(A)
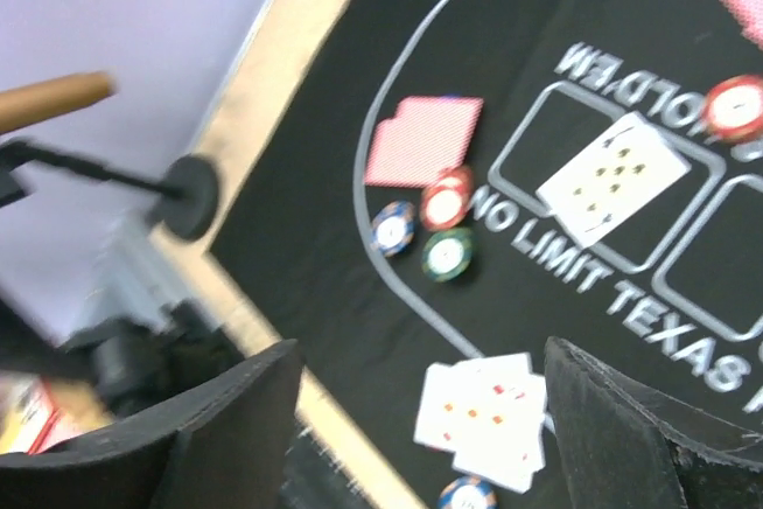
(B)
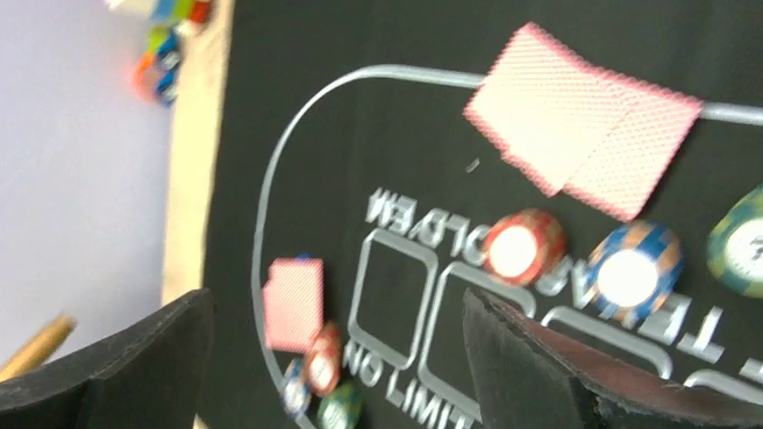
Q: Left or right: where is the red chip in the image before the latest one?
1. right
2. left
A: 1.
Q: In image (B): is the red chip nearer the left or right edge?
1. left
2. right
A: 2.
